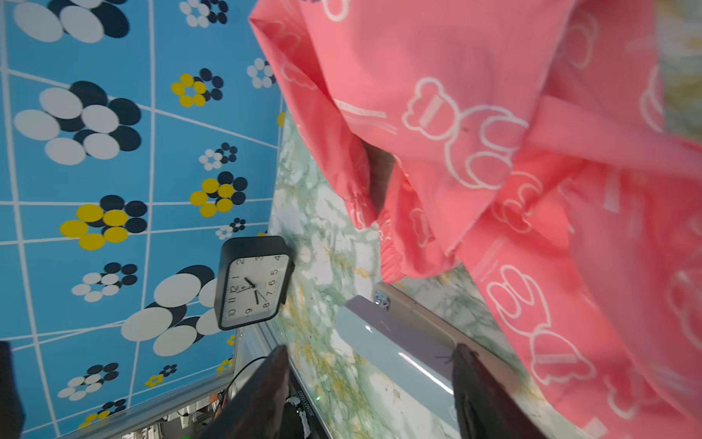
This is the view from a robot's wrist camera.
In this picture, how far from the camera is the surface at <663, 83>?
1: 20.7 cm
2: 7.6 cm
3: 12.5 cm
3
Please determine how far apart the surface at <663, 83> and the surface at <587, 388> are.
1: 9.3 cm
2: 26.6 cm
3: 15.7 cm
3
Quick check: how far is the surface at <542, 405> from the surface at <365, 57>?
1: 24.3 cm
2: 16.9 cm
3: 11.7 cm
1
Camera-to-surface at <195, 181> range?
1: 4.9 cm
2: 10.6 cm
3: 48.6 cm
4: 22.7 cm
3
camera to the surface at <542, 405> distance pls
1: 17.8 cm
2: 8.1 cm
1
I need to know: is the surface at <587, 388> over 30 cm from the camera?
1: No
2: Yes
1
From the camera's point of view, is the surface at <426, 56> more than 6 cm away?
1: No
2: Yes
2
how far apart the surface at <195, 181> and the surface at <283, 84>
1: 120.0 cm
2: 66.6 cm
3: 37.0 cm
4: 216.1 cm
3
